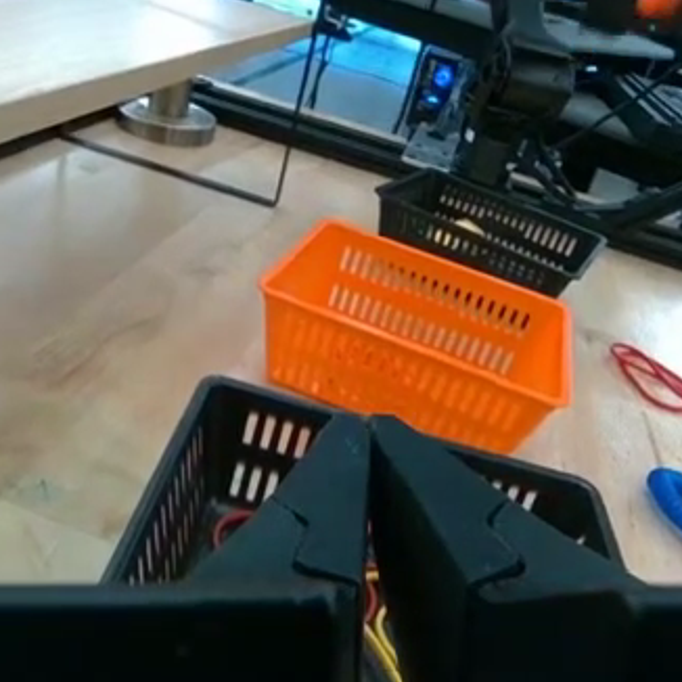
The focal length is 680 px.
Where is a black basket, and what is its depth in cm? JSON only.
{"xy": [519, 258], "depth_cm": 46.0}
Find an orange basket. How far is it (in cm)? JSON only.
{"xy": [381, 352], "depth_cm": 31.5}
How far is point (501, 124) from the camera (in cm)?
66.5
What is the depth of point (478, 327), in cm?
40.3
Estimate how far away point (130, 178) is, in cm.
55.5
